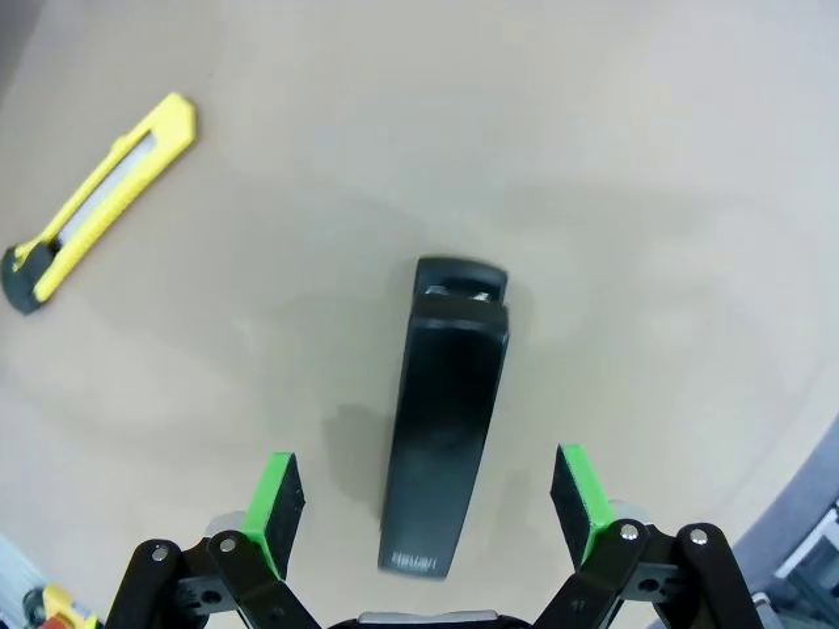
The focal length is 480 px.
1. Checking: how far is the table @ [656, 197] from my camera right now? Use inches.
6.3
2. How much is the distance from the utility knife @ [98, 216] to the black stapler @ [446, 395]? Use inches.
6.5
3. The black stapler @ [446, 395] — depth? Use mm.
130
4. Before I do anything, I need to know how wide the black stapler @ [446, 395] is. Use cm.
2.7
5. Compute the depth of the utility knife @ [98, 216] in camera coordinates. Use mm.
169
